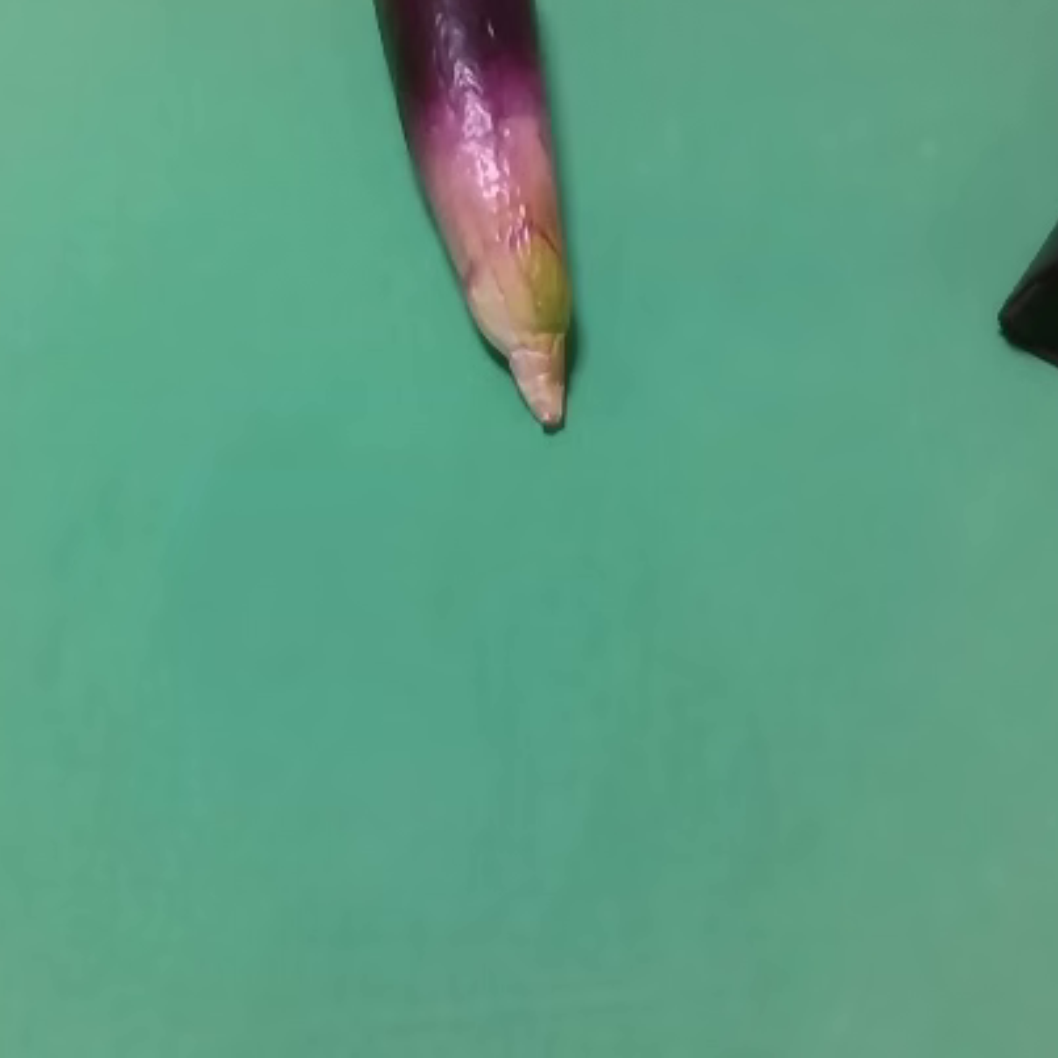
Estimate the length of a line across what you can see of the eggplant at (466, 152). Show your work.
Physical size ~ 3.7 cm
Endpoints: (414, 160), (551, 140)
Size in pixels = sqrt((551 - 414)**2 + (160 - 140)**2) = 138 px
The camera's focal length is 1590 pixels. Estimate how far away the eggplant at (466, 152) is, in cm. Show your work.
Distance = focal length * physical size / size in pixels = 1590 * 3.7 / 138 = 42.6 cm
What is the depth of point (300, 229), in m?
0.438
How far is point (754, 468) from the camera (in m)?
0.413
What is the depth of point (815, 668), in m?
0.385
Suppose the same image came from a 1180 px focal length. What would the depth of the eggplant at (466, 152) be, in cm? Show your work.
Distance = focal length * physical size / size in pixels = 1180 * 3.7 / 138 = 31.6 cm
